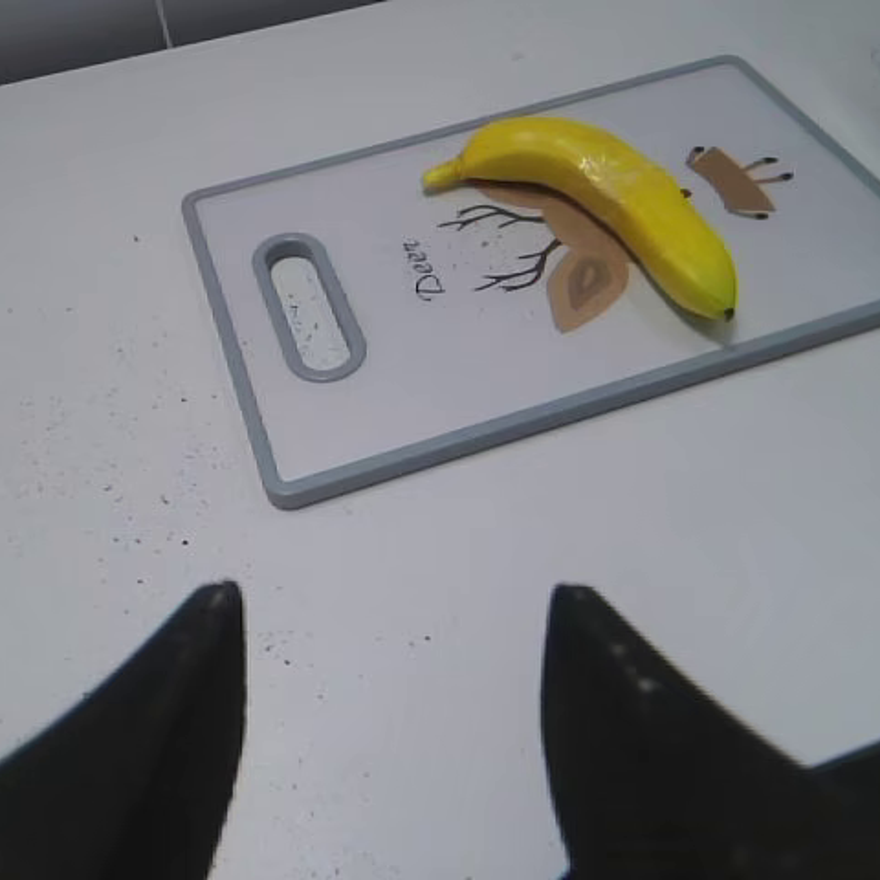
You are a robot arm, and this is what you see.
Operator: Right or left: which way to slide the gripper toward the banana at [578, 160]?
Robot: For alignment with the banana at [578, 160], the direction of travel is right.
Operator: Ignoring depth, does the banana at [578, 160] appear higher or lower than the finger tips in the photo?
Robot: The banana at [578, 160] is higher in the photo.
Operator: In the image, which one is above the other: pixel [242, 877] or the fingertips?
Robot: The fingertips appear above pixel [242, 877] in the image.
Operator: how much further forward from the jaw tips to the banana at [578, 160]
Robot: The fingertips would draw even with the banana at [578, 160] after a forward move of 39.2 cm.
